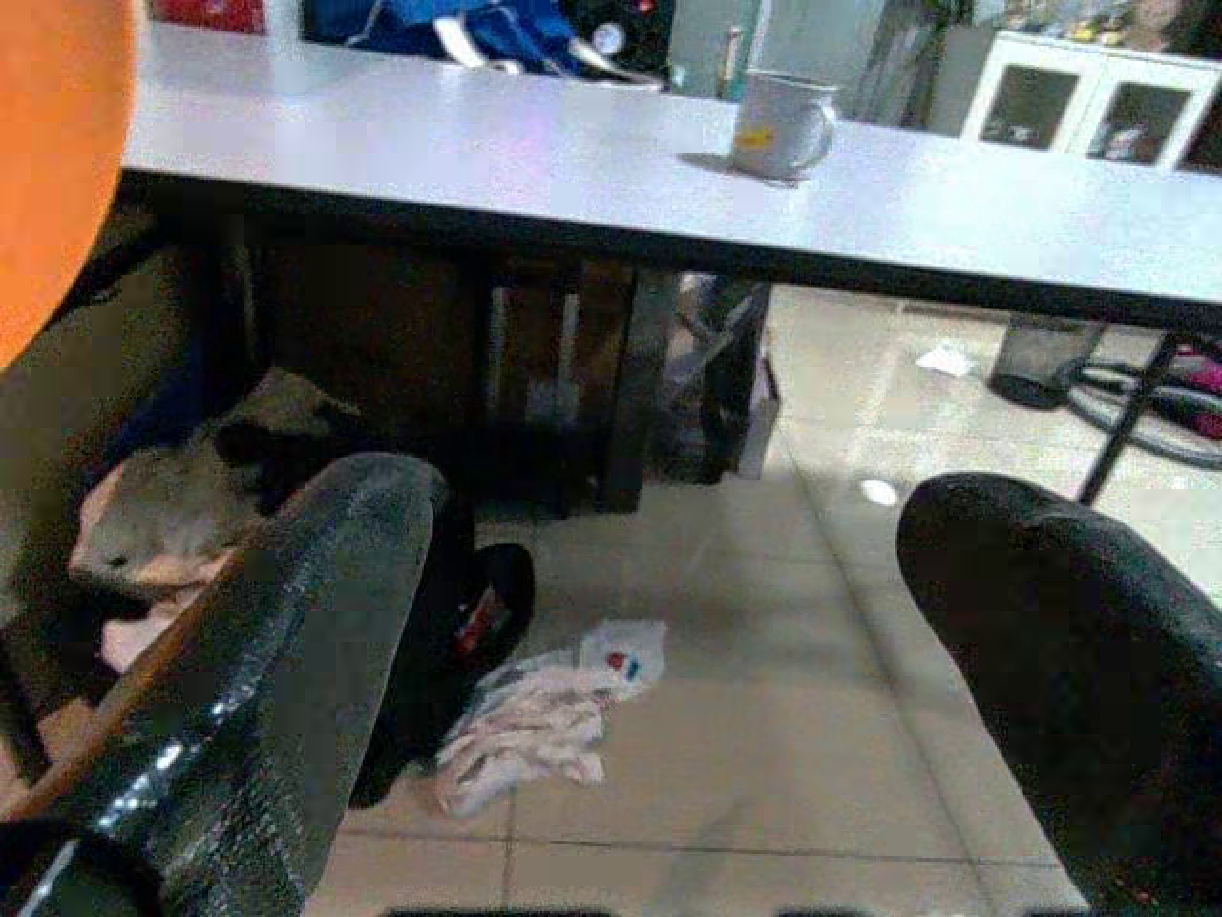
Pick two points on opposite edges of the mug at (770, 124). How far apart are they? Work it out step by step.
True span ≈ 7.9 cm
Endpoints: (737, 117), (832, 138)
Apparent span = √((832 - 737)² + (138 - 117)²) = 97 px
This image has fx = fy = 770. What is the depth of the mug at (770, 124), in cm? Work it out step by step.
Distance from the camera = focal length · true span / apparent span = 770 · 7.9 / 97 = 62.7 cm
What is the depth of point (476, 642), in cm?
95.4
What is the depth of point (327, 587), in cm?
6.9
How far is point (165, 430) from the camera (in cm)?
101.0
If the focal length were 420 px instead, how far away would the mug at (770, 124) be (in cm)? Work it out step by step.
Distance from the camera = focal length · true span / apparent span = 420 · 7.9 / 97 = 34.2 cm
